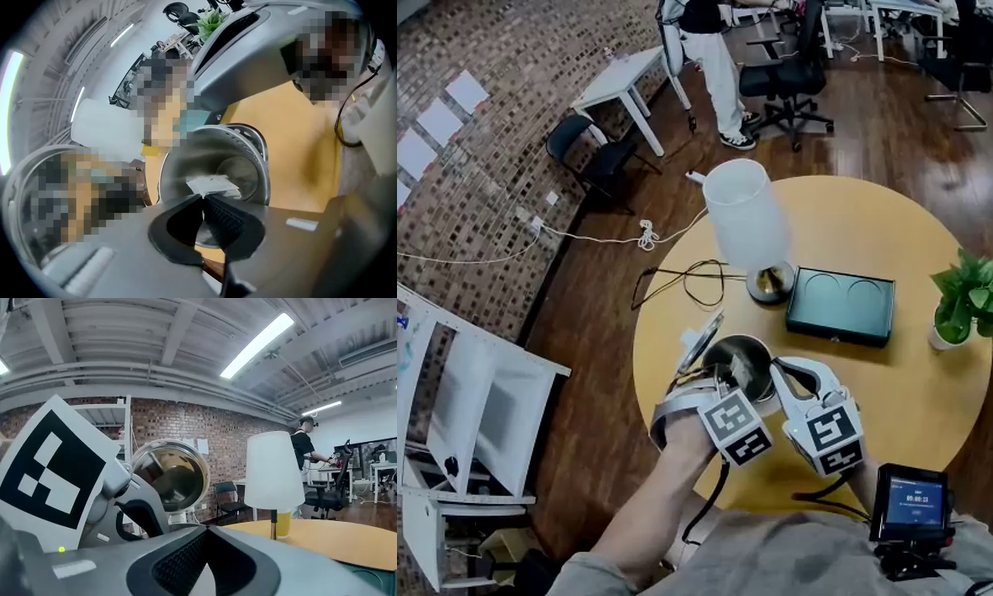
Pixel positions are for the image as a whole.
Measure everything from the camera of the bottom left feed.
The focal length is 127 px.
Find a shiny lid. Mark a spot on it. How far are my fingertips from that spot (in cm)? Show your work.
Where the fingertips would meet: pixel (202, 524), depth ≈ 10.7 cm
Shiny lid: pixel (171, 474), depth ≈ 18.7 cm
Ahead = object depth - fingertip depth = 18.7 - 10.7 = 8.0 cm
Right of the fingertips ≈ -5.2 cm
Down from the fingertips ≈ -3.8 cm
Distance = sqrt(ahead^2 + right^2 + down^2) = sqrt(8.0^2 + (-5.2)^2 + (-3.8)^2) = 10.3 cm
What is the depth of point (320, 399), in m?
3.12
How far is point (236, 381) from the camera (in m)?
2.55
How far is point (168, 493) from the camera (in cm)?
19.3
